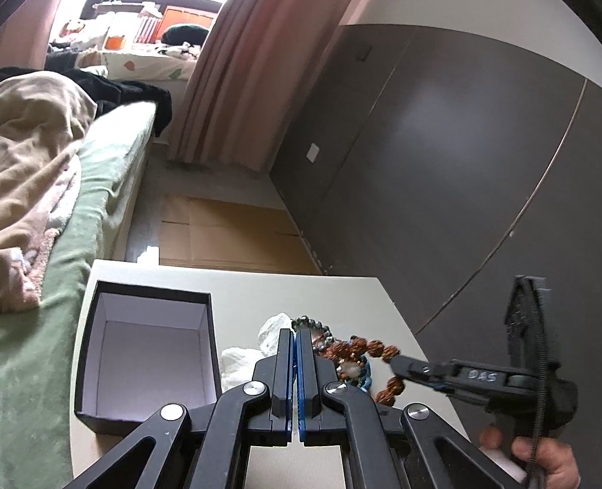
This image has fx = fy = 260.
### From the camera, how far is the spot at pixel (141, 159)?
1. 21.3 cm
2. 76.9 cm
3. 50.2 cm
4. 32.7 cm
2

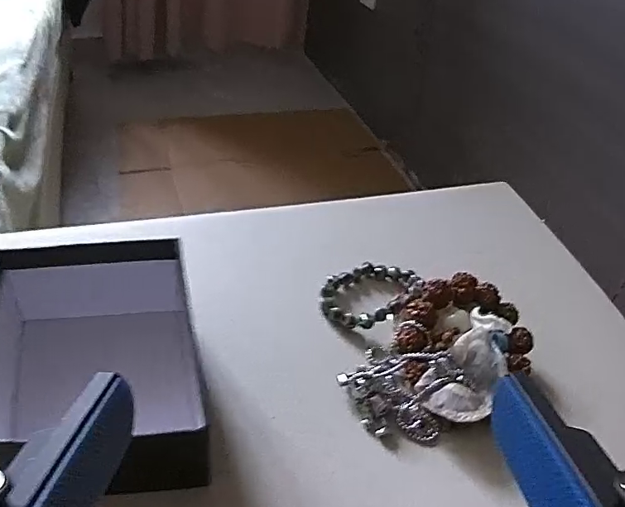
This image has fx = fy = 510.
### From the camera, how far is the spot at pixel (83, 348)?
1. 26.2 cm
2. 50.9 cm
1

